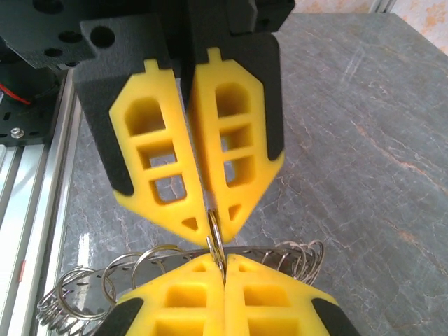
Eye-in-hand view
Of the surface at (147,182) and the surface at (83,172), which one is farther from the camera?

surface at (83,172)

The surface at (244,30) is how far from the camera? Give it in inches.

3.1

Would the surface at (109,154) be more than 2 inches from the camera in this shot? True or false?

True.

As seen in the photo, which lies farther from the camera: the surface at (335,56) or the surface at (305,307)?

surface at (335,56)

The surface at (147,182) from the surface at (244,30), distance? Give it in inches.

2.1

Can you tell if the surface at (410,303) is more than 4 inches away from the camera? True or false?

True.

